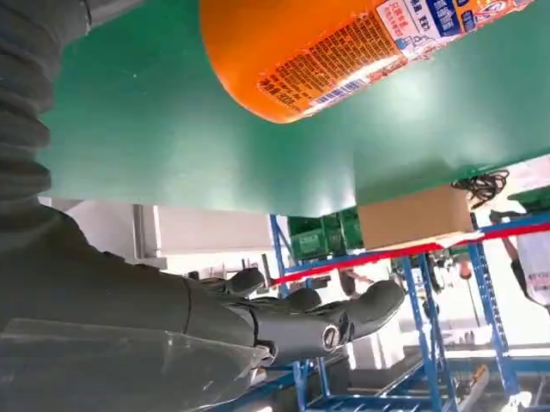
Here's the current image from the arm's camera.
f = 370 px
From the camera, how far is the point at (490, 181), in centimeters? around 76.4 cm
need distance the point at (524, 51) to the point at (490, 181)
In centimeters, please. around 53.7 cm
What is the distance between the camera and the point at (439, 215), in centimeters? around 78.6 cm
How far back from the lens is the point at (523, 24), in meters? around 0.259 m
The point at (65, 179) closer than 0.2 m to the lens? nope
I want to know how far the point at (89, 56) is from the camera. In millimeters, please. around 240 mm
